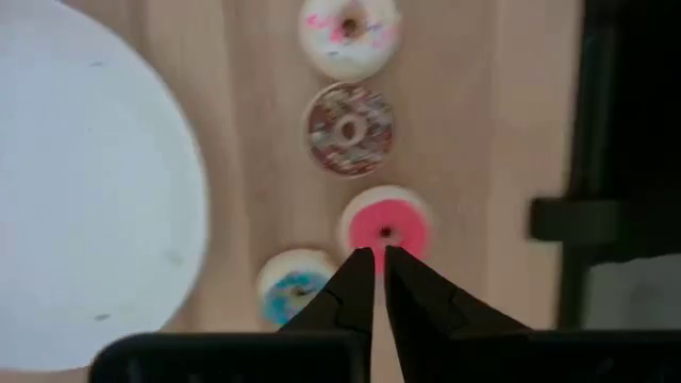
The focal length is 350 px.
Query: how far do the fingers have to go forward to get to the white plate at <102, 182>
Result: 7.9cm
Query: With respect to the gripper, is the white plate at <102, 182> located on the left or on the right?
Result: left
